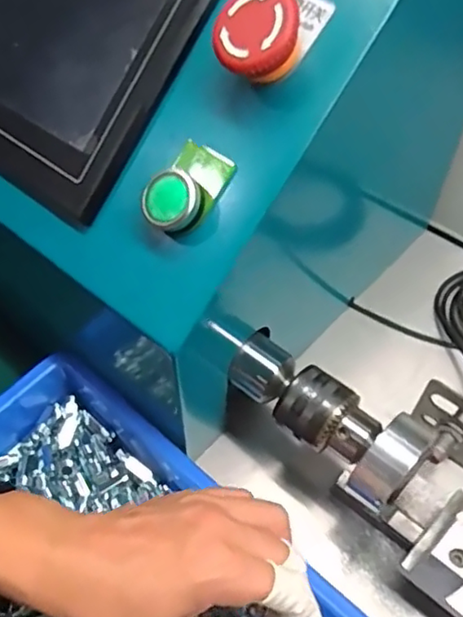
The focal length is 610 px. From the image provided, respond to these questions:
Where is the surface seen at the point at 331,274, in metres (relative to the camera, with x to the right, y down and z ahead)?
(0.082, -0.027, 0.531)

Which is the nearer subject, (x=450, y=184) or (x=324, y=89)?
(x=324, y=89)

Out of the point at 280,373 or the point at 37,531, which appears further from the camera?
the point at 280,373

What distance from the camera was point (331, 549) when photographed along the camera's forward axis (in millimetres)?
377

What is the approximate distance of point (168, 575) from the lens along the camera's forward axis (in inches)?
10.10

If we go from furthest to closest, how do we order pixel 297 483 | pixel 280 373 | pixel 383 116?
pixel 383 116 > pixel 297 483 > pixel 280 373

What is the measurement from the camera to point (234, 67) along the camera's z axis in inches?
10.99

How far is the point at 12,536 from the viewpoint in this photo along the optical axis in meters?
0.271

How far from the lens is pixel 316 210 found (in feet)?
1.751

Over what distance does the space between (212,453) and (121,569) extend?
0.520ft

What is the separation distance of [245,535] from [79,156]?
0.691 feet

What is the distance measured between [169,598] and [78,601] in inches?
1.58

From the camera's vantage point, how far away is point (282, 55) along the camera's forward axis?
0.276 meters

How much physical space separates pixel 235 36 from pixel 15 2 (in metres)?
0.171

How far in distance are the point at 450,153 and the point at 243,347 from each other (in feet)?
0.827

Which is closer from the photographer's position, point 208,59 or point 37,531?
point 37,531

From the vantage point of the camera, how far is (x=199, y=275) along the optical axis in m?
0.303

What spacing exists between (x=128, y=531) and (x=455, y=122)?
14.97 inches

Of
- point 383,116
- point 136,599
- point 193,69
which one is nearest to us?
point 136,599

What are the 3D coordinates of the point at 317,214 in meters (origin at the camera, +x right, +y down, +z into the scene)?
(0.070, -0.077, 0.534)

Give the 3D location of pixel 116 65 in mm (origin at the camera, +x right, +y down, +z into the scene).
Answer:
(-61, -125, 323)

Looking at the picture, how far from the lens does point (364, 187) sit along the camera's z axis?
1.748 feet

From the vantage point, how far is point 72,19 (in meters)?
0.346
